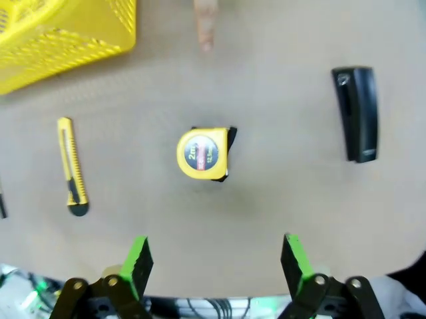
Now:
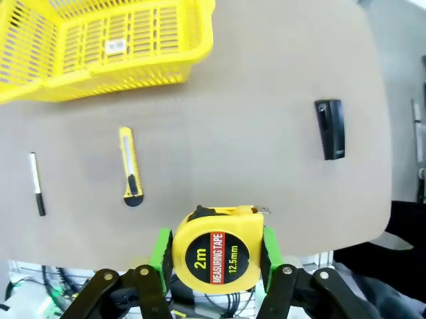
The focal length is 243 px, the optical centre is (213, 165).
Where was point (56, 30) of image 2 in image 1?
[6, 14]
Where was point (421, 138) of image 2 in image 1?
out of view
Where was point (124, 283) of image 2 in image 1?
on the gripper
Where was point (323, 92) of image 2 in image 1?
[345, 57]
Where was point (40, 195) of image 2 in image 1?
[1, 195]
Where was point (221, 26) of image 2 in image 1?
out of view
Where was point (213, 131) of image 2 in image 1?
[171, 117]
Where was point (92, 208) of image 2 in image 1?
[42, 213]
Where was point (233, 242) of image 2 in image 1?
moved
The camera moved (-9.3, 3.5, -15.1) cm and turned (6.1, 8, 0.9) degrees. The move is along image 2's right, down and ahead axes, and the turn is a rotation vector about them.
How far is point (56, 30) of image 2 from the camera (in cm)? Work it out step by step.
In image 1: (6, 14)
Lens distortion: too large to triangulate
Depth ≈ 38.4 cm
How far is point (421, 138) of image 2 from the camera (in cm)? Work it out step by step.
In image 1: out of view, so can't triangulate
Depth ≈ 137.5 cm
